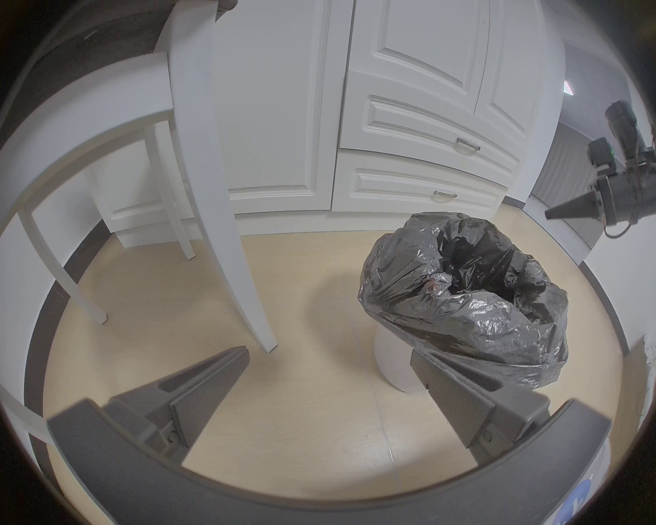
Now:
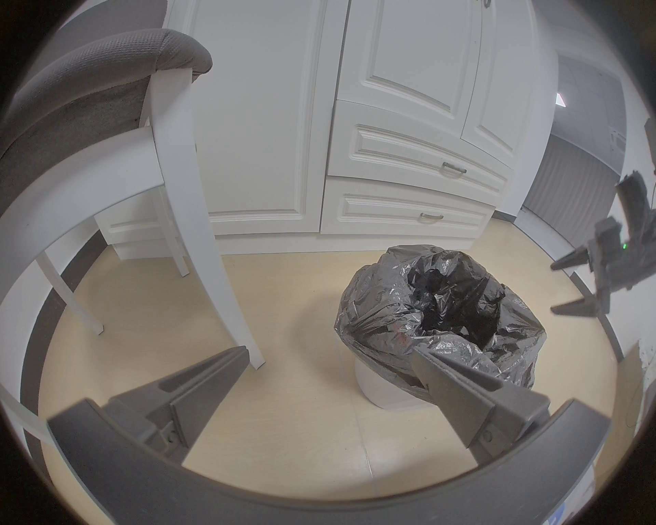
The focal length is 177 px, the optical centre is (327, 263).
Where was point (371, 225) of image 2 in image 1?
[384, 202]
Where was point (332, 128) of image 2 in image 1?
[344, 99]
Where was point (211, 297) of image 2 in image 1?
[220, 262]
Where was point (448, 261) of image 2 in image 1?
[474, 230]
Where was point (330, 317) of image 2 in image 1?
[346, 295]
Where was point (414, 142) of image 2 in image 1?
[428, 116]
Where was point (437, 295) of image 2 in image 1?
[461, 269]
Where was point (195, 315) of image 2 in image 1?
[202, 298]
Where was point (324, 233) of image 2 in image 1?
[336, 210]
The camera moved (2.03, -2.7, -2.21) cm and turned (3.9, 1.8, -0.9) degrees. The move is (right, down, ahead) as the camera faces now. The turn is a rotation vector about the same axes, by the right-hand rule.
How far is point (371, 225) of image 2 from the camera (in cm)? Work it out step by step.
In image 1: (384, 202)
Lens distortion: small
With the camera's turn undone = (384, 202) rotated by (-3.9, -1.8, 0.9) degrees = (378, 217)
Disparity in y = 217 − 225 = -8 px, too small to triangulate
Estimated depth ≈ 55.7 cm
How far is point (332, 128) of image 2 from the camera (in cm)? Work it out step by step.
In image 1: (344, 99)
Lens distortion: too large to triangulate
Estimated depth ≈ 34.5 cm
